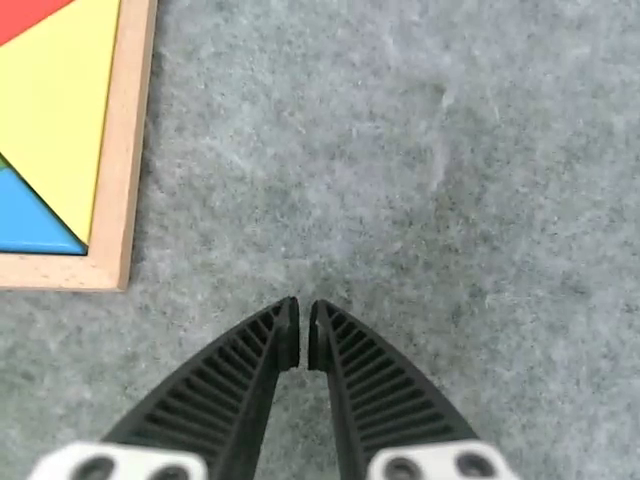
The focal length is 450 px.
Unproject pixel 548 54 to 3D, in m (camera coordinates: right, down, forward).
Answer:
(0.091, -0.078, 0.189)

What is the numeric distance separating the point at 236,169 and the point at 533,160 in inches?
4.48

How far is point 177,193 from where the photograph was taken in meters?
0.154

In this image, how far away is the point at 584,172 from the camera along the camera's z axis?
179 millimetres

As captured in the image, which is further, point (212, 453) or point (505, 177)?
point (505, 177)

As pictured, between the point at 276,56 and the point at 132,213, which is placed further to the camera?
the point at 276,56

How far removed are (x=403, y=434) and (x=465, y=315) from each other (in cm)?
8.3

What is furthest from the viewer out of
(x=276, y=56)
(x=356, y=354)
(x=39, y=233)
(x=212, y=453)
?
(x=276, y=56)

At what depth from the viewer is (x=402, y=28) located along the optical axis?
18.2 centimetres

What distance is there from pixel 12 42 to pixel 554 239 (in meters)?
0.202

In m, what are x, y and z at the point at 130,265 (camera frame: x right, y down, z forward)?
(-0.065, 0.008, 0.146)

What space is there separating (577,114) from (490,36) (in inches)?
1.88

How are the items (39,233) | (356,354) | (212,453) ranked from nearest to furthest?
1. (212,453)
2. (356,354)
3. (39,233)

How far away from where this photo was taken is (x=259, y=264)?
5.99 inches

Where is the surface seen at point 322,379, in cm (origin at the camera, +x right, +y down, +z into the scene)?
(-0.3, 4.5, 14.5)

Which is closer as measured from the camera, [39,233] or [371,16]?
[39,233]

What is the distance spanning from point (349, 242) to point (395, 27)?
0.091m

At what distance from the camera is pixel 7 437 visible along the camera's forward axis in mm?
130

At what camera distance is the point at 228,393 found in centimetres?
9.2

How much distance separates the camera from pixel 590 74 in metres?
0.190

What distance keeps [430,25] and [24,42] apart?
14.8 centimetres

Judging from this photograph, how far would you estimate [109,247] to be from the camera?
13.8 cm

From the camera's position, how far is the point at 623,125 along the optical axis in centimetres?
18.6
